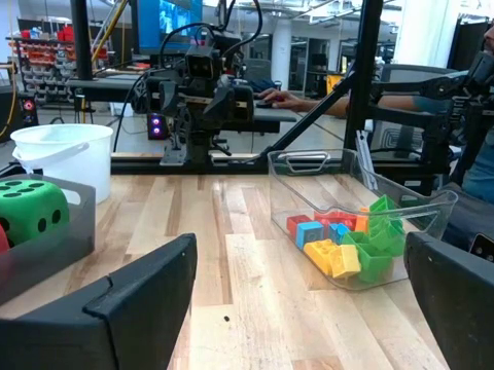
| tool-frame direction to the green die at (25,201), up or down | down |
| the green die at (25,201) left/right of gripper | left |
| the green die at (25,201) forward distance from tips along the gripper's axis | 9.6 inches |
